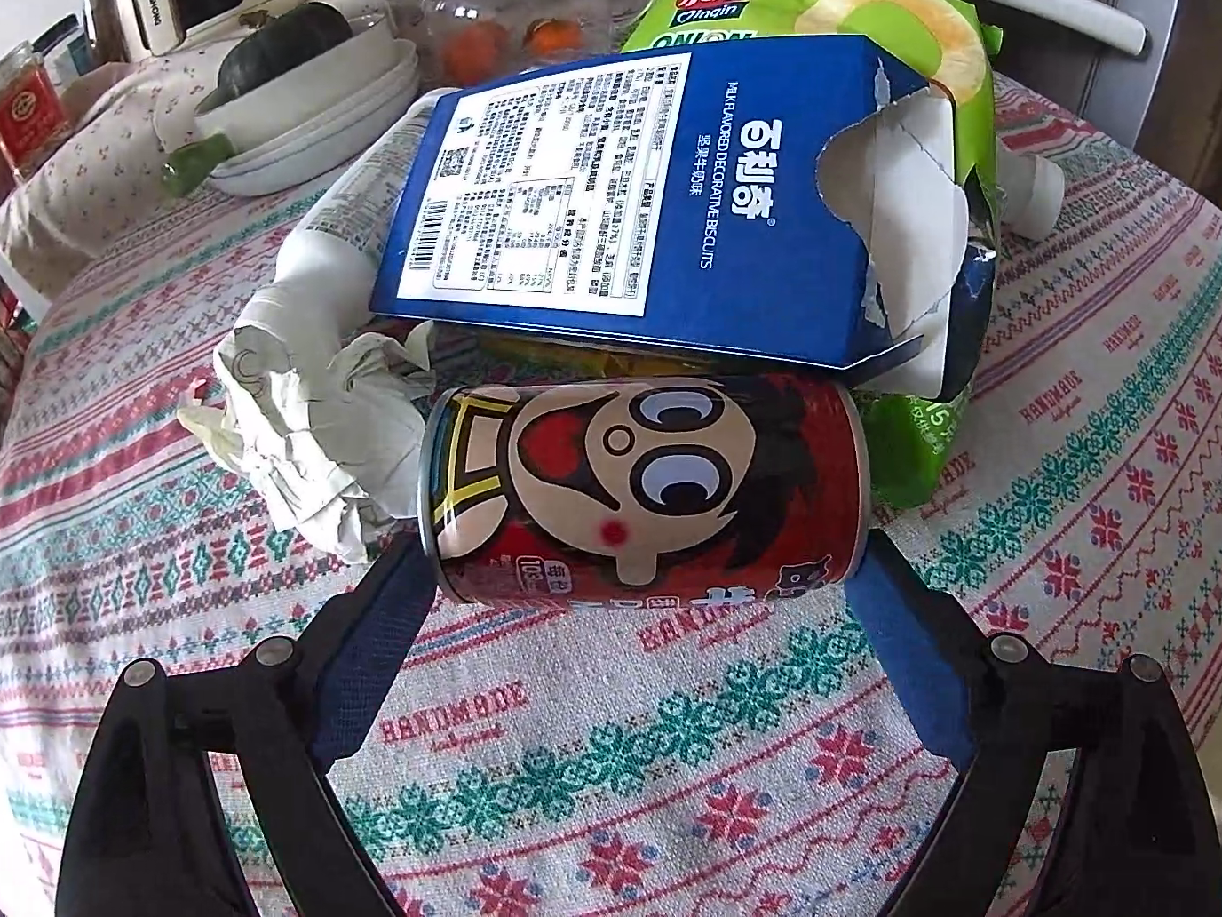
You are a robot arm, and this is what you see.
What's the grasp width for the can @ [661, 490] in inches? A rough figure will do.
Around 2 in
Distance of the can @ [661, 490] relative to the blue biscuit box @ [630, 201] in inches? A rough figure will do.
Around 3 in
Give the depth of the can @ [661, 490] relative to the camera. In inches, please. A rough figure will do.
Around 4 in
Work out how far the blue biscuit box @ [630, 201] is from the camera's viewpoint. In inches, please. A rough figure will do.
Around 5 in
